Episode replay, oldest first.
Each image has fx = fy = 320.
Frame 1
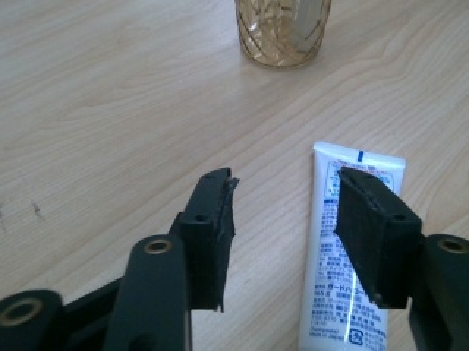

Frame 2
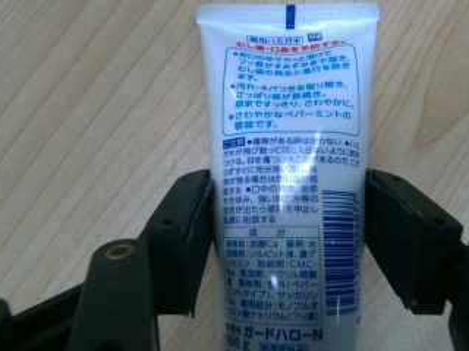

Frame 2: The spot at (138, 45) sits 0.121 m from the camera.
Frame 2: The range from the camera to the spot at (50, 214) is 0.123 m.
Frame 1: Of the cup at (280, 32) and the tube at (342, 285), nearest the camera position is the tube.
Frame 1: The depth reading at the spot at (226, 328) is 0.174 m.
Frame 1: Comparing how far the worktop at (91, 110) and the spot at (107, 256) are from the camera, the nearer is the spot at (107, 256).
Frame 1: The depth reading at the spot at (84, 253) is 0.201 m.
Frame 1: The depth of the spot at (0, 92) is 0.270 m.
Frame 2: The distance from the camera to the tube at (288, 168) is 0.087 m.
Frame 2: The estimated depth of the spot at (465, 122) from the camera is 0.107 m.
